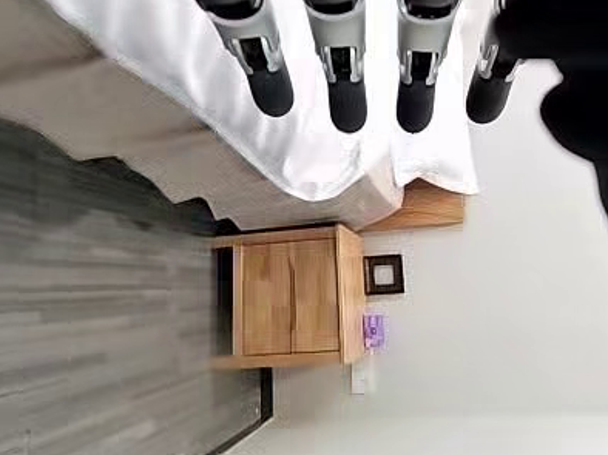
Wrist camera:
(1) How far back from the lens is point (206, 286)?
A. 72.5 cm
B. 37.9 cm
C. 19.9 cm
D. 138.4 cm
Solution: D.
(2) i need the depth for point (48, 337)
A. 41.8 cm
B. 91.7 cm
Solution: B.
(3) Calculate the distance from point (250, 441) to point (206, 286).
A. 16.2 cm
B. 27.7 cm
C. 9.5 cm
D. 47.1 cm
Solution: D.
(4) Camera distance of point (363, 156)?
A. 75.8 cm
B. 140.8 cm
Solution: A.
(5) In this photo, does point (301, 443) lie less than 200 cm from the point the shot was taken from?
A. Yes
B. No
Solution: A.
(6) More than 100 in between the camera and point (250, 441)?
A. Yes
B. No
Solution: B.
